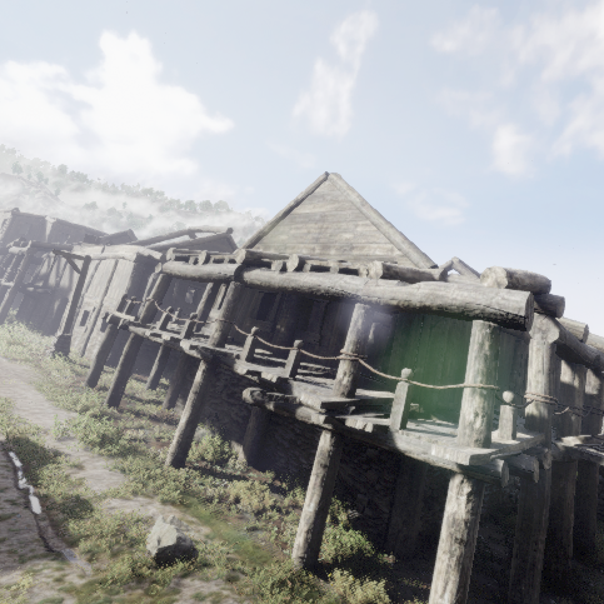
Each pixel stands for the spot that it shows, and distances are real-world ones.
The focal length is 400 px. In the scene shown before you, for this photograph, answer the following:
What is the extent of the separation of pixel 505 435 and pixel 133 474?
23.8 ft

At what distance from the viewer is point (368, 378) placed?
10.1 m

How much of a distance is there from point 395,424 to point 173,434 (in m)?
8.02

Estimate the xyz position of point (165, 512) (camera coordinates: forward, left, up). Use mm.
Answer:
(7509, 2389, -3688)

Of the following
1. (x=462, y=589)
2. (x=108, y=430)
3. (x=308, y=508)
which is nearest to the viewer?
(x=462, y=589)

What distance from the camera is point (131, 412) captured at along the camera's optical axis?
13730 mm

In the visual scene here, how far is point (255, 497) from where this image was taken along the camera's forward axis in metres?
9.23

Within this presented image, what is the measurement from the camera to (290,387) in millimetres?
8073

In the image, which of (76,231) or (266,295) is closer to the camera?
(266,295)

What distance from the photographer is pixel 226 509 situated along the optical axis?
8583mm

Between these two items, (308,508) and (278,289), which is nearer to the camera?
(308,508)

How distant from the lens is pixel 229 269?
35.5ft

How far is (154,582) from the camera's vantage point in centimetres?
572

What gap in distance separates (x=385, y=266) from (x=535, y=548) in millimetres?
5260

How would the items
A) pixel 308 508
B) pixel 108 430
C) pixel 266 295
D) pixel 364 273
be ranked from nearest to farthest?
pixel 308 508
pixel 364 273
pixel 108 430
pixel 266 295

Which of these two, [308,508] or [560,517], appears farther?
[560,517]

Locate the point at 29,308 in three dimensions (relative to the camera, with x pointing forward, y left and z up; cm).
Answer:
(2836, 1862, -33)

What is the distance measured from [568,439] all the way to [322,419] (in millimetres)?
4936

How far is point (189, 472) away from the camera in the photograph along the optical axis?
9808mm

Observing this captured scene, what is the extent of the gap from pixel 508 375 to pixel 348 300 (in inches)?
262

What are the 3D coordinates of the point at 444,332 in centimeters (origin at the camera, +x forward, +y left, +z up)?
(877, -316, -64)

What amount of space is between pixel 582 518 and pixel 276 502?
24.4 ft

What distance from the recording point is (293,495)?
9621 mm
